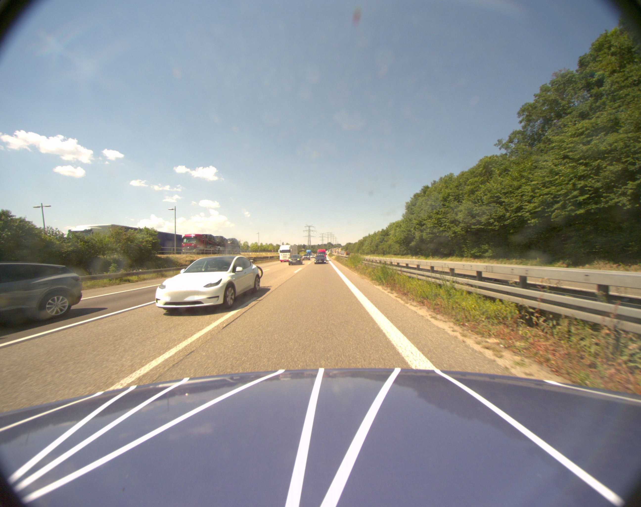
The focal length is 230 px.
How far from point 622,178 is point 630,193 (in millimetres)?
1741

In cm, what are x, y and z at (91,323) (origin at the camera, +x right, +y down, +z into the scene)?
(-625, 183, 612)

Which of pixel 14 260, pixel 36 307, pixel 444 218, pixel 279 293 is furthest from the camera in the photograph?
pixel 444 218

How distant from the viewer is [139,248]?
2019 centimetres

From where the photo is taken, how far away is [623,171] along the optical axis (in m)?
17.8

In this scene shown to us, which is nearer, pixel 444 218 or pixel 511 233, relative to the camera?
pixel 511 233

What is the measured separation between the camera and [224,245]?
4817 centimetres

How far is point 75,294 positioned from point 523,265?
38.4 metres

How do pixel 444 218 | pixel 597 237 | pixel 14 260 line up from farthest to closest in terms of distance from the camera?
1. pixel 444 218
2. pixel 597 237
3. pixel 14 260

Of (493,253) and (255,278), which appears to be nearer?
(255,278)

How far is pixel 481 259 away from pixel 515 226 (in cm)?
777

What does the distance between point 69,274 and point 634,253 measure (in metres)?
36.6

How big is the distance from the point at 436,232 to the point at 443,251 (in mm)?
5002

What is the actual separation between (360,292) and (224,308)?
539cm

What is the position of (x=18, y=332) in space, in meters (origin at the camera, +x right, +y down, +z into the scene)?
(-7.49, 1.90, 5.57)

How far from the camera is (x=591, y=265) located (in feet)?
70.1

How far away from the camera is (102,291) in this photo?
12710 mm

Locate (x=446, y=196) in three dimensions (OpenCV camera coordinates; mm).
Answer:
(24271, -11490, 43974)

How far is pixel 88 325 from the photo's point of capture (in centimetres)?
596

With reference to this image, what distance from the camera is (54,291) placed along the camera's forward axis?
20.4ft

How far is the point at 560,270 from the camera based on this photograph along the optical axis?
73.0 ft

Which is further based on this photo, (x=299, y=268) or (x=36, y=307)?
(x=299, y=268)

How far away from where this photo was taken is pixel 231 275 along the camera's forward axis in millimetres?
7287
